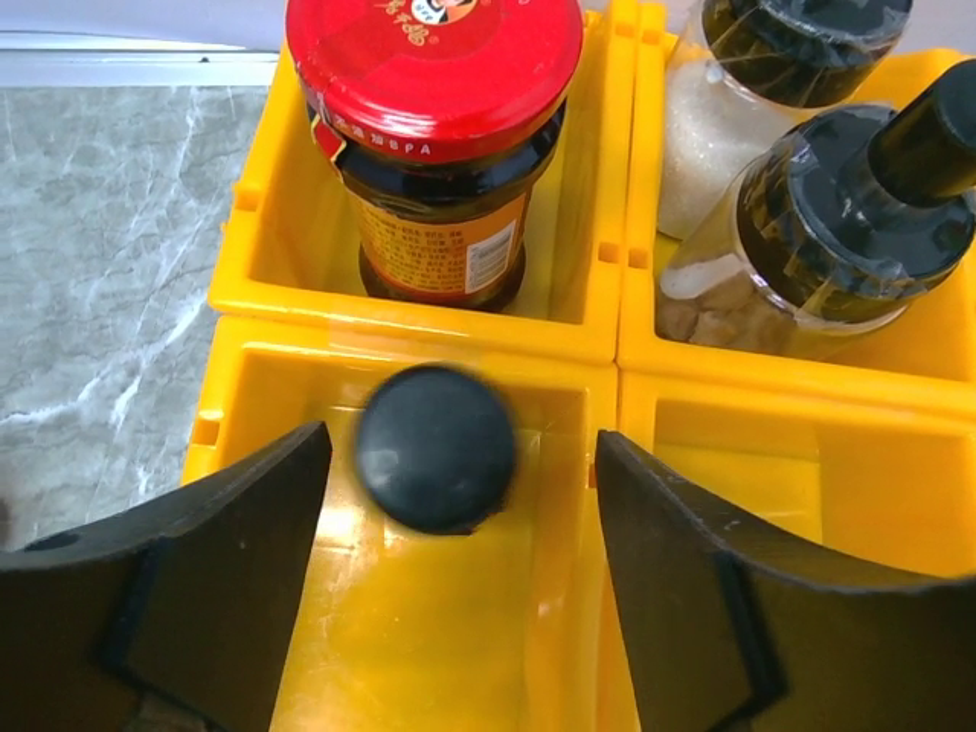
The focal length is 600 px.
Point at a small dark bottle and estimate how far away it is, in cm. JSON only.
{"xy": [848, 221], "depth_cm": 15.2}
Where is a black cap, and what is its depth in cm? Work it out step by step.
Location: (435, 435)
Edge pixels: (358, 424), (513, 475)
Size in the image = √((513 - 358)² + (475 - 424)²) = 163 px
Real size ≈ 3.8 cm
Depth = focal length · real size / size in the image = 600 · 3.8 / 163 = 14.0 cm
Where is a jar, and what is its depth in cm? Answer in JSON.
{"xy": [435, 98], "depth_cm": 12.4}
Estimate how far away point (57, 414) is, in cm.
23.9
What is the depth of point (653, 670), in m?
0.100
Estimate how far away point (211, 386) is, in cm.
16.7
